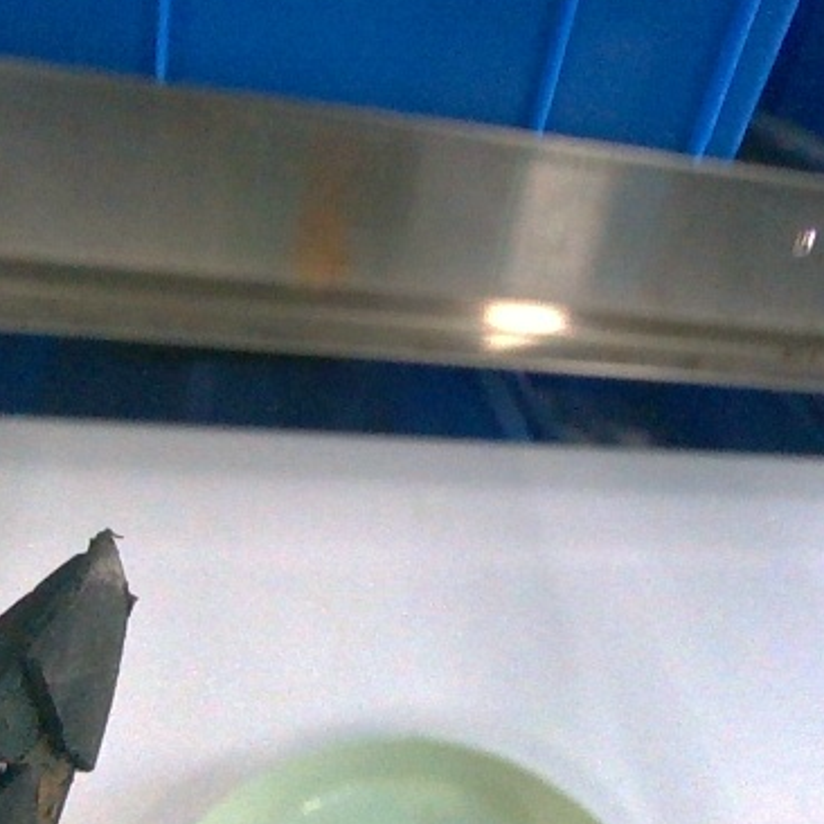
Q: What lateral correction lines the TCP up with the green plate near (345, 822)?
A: Roughly 3.1 centimeters to the left.
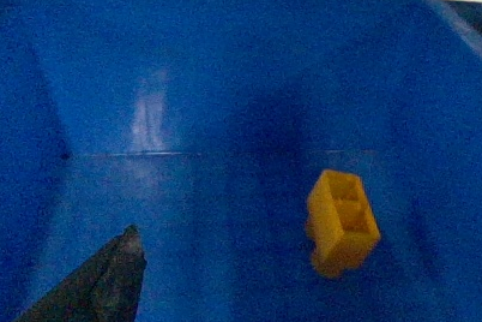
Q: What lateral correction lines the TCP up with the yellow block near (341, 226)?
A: Roughly 2.3 centimeters to the right.
